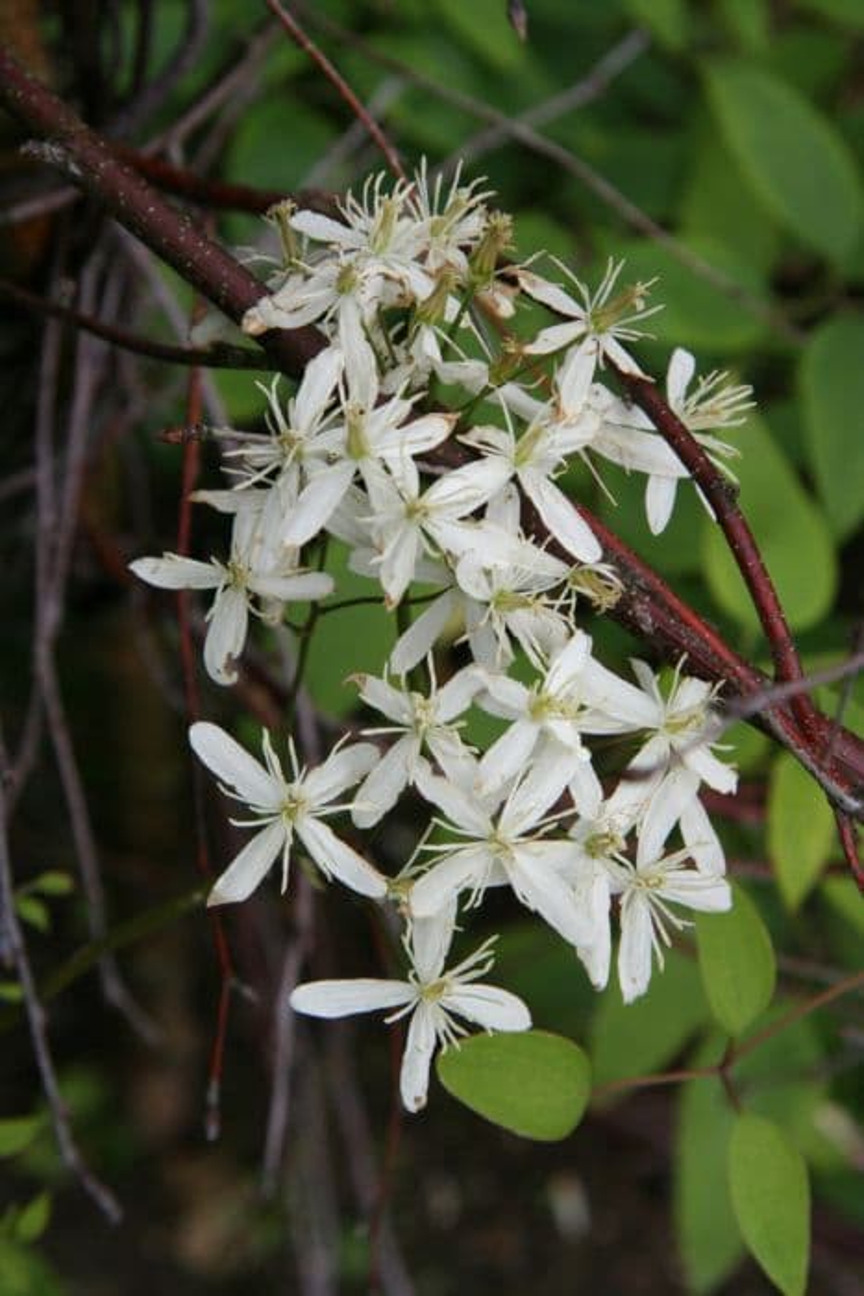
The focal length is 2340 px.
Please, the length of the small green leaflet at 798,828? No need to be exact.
It's about 21 mm long.
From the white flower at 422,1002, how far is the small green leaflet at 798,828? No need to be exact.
Around 77 mm.
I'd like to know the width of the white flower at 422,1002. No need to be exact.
I'd estimate 24 mm.
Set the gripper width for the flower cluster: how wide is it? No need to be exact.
58 mm, roughly.
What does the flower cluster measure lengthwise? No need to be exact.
Somewhere around 89 mm.
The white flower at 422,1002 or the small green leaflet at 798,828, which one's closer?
That's the white flower.
